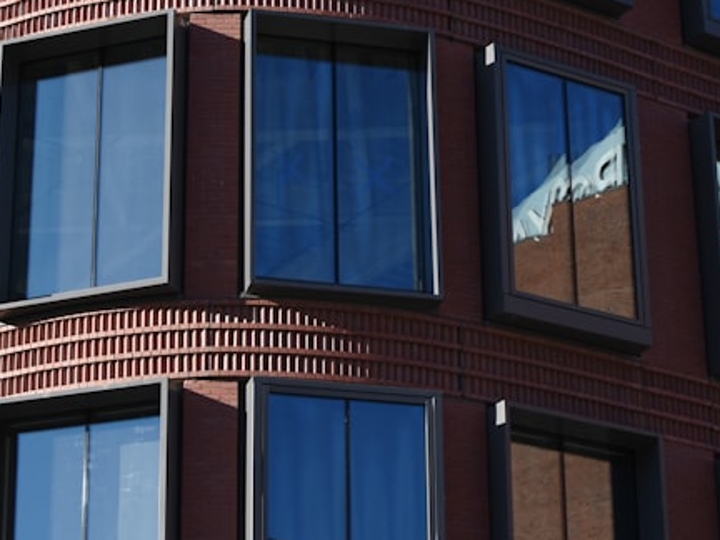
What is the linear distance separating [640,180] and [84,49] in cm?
735

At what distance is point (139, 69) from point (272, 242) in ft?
9.89

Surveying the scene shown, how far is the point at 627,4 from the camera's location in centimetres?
3180

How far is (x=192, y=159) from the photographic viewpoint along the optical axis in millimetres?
28905

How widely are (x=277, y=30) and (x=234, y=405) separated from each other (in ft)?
16.1

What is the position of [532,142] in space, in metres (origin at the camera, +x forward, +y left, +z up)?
(30.27, -2.17, 1.60)

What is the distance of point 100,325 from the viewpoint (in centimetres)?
2839

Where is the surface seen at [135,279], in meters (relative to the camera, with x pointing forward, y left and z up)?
(28.69, 2.65, -0.11)

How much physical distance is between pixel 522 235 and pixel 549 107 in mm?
2003

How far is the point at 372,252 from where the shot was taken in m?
29.0

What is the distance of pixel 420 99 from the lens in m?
29.9

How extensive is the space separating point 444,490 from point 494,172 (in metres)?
4.13

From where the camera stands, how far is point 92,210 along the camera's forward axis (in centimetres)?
2934

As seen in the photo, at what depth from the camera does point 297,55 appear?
29744 mm

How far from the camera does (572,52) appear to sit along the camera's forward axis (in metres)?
31.3

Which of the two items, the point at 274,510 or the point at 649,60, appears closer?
the point at 274,510

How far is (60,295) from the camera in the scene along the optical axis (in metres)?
28.5

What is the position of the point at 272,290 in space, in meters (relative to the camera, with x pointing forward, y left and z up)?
(28.05, 1.01, -0.24)

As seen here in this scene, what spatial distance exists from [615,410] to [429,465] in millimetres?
3158
